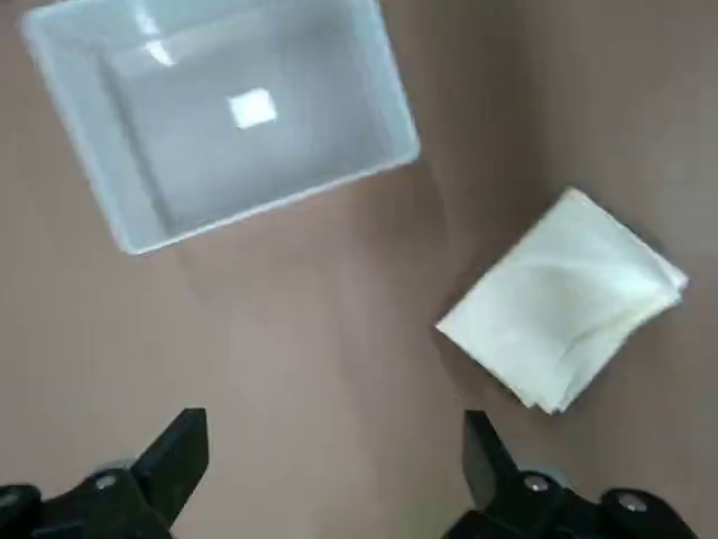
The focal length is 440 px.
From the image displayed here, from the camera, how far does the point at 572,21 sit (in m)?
0.52

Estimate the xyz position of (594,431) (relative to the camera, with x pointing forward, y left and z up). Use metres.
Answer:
(0.617, -0.333, -0.223)

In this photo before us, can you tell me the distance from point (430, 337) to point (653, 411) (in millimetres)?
350

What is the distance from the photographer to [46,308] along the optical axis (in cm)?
53.2

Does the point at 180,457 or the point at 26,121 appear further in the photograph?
the point at 26,121

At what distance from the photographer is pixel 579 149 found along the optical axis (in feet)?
1.80

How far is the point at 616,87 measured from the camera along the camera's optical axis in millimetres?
540

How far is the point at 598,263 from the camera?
552 millimetres

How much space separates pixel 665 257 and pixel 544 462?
330mm

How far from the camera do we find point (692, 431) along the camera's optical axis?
627 mm

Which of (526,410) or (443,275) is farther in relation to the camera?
(526,410)

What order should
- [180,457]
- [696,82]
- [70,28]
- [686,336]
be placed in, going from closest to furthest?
1. [180,457]
2. [70,28]
3. [696,82]
4. [686,336]

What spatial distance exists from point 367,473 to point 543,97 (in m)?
0.55

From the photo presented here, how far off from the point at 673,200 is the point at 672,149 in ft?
0.21

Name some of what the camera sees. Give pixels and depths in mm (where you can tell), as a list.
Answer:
- clear plastic box (224, 117)
- cream-colored tablecloth (568, 298): 560 mm

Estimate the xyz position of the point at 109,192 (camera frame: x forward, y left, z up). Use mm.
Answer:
(469, 273, 90)

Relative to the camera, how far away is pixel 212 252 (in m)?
0.54

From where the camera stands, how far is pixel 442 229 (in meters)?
0.55
